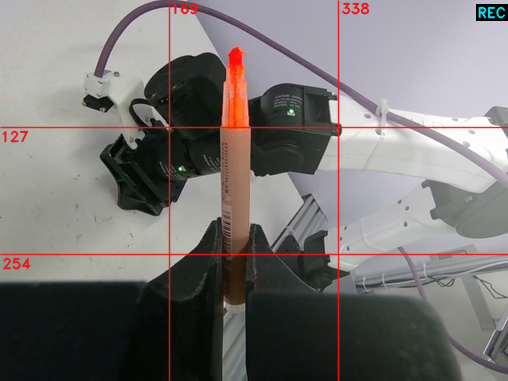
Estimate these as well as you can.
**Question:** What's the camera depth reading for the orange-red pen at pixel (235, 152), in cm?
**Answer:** Approximately 10.8 cm.

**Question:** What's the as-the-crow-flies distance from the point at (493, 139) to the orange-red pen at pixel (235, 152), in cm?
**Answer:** Around 29.8 cm, point to point.

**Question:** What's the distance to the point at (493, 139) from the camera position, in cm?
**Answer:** It's roughly 29.0 cm from the lens.

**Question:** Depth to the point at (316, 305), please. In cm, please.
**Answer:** 3.4 cm or so.

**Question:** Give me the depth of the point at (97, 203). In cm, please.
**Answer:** 40.6 cm.

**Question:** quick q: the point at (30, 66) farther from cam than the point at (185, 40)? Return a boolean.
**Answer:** False

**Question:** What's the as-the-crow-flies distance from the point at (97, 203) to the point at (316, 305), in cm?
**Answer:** Best guess: 42.7 cm.

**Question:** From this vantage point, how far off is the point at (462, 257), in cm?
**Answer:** 73.0 cm.

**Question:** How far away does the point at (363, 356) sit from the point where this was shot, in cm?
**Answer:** That's 3.1 cm.

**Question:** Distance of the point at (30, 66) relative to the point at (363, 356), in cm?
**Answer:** 50.9 cm

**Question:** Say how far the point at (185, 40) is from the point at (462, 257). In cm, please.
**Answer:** Around 81.1 cm.

